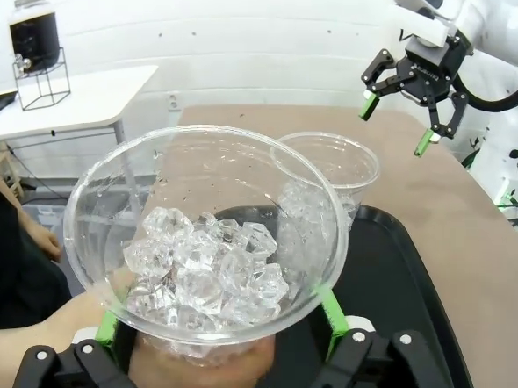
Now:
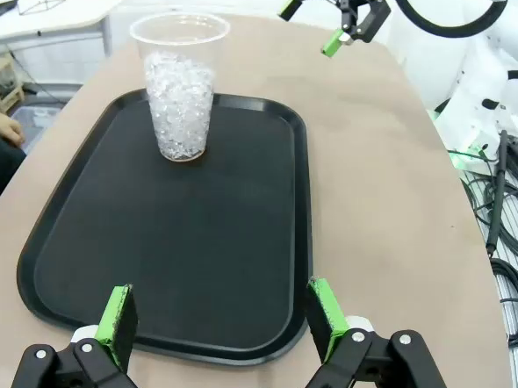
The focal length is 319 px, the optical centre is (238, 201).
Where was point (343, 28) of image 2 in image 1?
[433, 128]
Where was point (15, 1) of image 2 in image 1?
[13, 93]
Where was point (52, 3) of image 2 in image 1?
[56, 96]
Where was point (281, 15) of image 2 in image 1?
[364, 116]
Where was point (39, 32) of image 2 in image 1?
[52, 132]
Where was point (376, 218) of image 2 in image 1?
[486, 303]
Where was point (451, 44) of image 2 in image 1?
hidden
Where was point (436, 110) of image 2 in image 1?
[462, 167]
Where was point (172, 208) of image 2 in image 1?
hidden
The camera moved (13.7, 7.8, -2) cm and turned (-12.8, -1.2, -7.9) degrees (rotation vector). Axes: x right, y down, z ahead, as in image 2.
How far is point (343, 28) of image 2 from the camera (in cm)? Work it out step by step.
In image 1: (433, 128)
Lens distortion: too large to triangulate
Depth by eye ≈ 32.0 cm
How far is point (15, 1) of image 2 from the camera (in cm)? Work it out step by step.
In image 1: (13, 93)
Lens distortion: too large to triangulate
Depth by eye ≈ 82.2 cm
